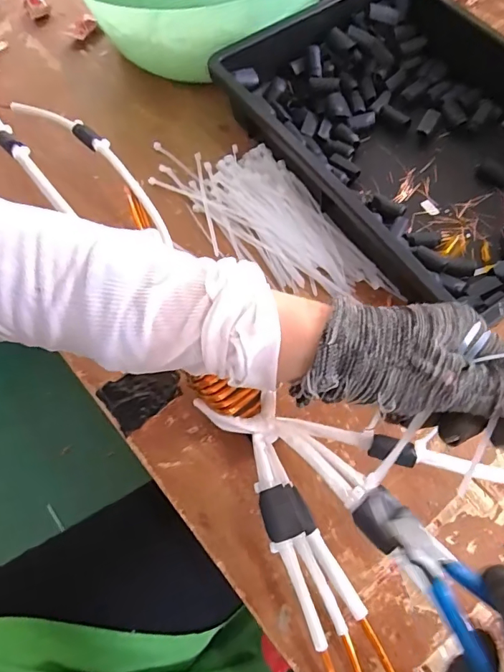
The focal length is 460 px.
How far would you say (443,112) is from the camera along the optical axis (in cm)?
46.0

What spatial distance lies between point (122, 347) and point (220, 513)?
157 mm

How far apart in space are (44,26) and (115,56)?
0.366ft

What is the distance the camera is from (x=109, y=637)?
1.281ft

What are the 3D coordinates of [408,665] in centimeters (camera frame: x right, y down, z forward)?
(10.0, 21.2, 26.9)

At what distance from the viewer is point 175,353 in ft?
0.789

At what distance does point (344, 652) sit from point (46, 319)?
0.888 ft

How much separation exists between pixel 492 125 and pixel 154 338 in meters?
0.414

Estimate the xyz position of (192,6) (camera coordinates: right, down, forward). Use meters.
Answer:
(-0.047, -0.277, 0.417)

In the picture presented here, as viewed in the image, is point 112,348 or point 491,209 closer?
point 112,348

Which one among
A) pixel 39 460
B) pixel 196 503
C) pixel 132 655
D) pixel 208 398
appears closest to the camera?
pixel 208 398

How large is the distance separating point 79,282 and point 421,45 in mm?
465

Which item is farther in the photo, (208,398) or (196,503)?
(196,503)

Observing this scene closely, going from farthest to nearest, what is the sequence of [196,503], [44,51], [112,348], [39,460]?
[39,460]
[44,51]
[196,503]
[112,348]

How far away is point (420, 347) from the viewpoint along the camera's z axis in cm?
20.8

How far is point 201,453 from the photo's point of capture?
1.161 ft

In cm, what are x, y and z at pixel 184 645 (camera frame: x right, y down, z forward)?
(-6.1, 28.8, 41.6)

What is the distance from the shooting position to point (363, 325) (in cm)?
21.4

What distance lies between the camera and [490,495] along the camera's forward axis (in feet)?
1.012

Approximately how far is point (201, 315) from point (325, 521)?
18.6cm

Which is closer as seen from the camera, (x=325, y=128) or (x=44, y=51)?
(x=325, y=128)

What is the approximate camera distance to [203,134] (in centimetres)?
51.5

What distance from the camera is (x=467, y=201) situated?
1.379ft
